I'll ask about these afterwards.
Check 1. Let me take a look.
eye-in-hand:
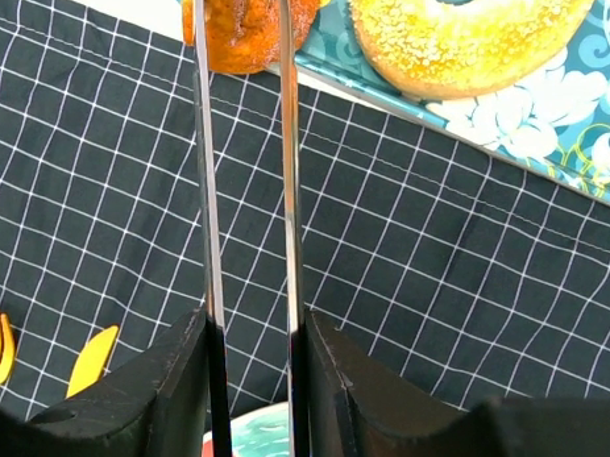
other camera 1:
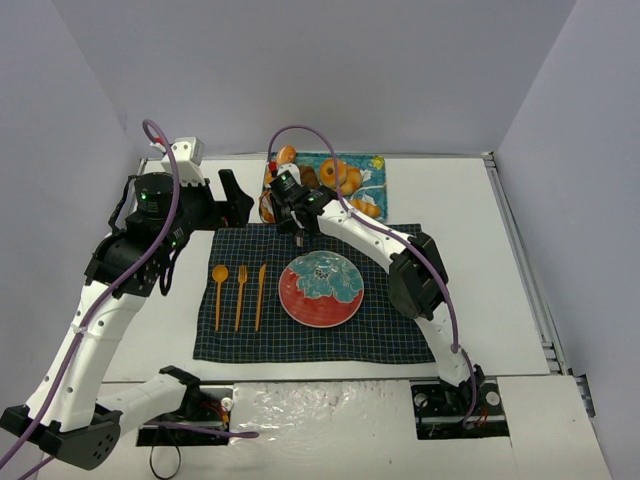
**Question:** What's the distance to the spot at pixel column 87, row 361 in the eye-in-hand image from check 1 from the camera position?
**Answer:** 24.6 cm

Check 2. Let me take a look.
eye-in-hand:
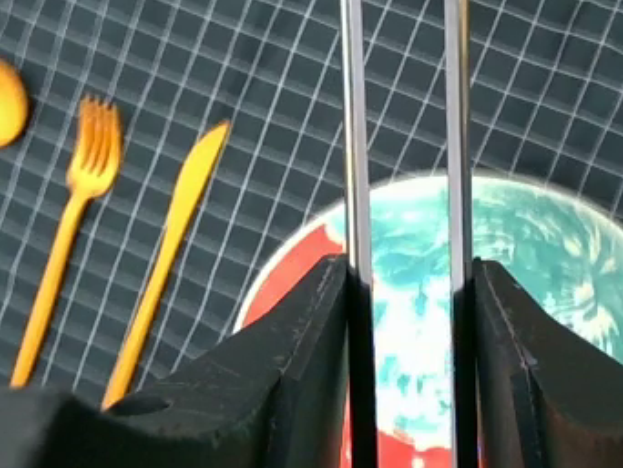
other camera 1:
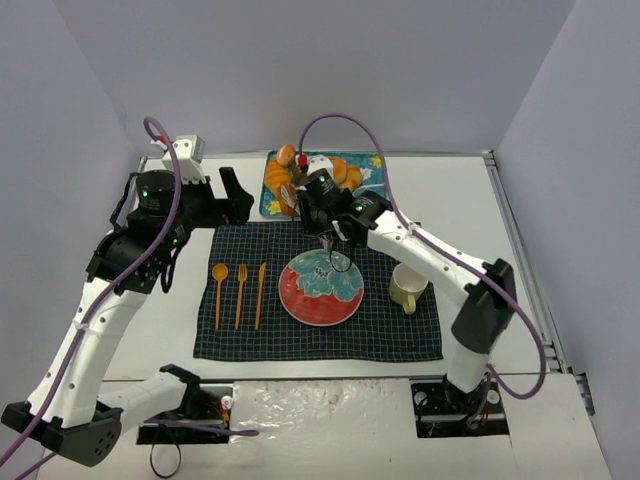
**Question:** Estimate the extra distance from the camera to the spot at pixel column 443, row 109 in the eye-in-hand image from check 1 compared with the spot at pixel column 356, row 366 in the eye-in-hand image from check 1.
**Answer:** 13.7 cm

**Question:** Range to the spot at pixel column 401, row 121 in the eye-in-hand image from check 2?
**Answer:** 32.8 cm

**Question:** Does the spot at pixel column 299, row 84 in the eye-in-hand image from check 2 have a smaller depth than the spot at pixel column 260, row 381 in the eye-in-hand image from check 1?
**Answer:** no

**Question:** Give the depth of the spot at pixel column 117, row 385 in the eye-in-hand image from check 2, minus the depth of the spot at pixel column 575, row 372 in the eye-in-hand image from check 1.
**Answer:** 12.9 cm

